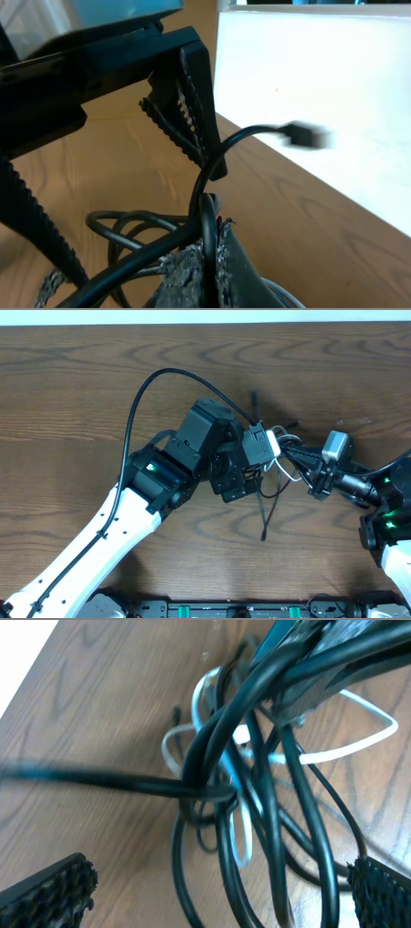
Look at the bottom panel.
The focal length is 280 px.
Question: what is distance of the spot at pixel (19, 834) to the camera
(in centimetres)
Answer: 40.6

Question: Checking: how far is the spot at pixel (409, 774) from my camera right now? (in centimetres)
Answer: 29.8

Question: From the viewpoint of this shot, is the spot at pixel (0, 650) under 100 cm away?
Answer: yes

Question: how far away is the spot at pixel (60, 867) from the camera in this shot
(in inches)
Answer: 3.3

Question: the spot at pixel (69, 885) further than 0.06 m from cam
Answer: yes

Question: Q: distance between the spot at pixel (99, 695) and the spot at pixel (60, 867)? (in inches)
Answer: 16.1

